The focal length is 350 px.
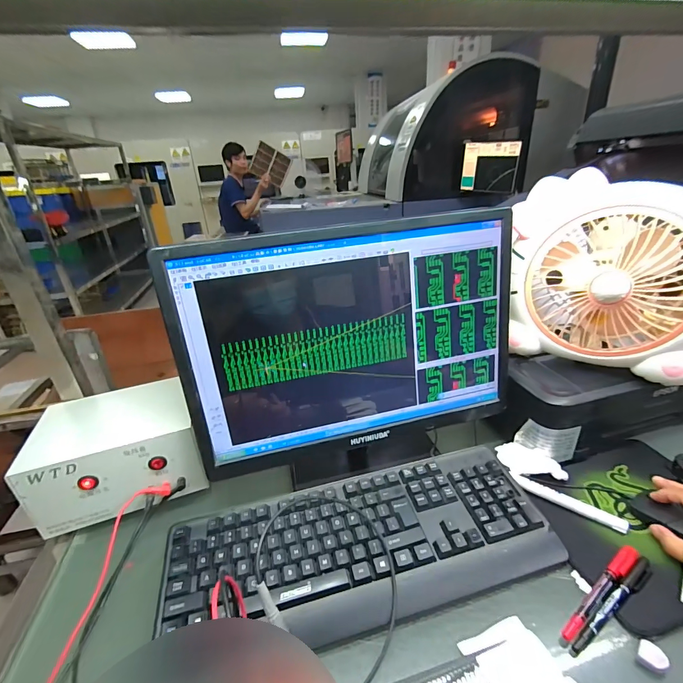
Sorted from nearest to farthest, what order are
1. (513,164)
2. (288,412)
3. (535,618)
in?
(535,618), (288,412), (513,164)

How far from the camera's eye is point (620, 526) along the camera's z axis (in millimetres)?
432

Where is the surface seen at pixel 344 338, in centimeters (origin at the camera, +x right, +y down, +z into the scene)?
(0.4, -0.3, 45.5)

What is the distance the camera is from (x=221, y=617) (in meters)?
0.345

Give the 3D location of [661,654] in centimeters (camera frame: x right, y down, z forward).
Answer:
(28.8, 28.1, 31.8)

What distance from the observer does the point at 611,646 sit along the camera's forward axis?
1.073ft

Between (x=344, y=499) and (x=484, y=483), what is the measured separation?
0.607 ft

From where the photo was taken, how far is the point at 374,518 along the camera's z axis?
427 mm

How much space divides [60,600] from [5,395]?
201.9 centimetres

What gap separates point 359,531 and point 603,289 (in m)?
0.430

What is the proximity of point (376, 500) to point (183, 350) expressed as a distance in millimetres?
299

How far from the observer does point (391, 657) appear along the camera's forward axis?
1.090 ft

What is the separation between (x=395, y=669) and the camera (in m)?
0.324

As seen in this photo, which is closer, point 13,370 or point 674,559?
point 674,559

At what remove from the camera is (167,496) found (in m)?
0.482

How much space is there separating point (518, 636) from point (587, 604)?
0.309ft

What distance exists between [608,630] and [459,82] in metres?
2.783

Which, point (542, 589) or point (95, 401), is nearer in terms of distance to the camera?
point (542, 589)

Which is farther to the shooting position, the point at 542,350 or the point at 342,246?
the point at 542,350

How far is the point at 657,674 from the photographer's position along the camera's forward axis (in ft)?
1.023

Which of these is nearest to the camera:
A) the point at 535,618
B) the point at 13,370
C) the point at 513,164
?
the point at 535,618

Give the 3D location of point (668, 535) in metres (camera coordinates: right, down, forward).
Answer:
(0.376, 0.223, 0.407)

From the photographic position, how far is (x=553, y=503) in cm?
46.4
